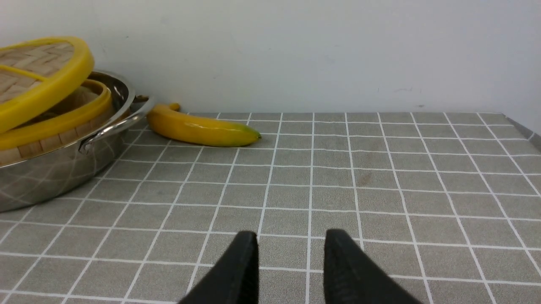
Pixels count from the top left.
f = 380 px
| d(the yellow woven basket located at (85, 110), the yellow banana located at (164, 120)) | 10.8 centimeters |
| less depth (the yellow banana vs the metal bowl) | the metal bowl |
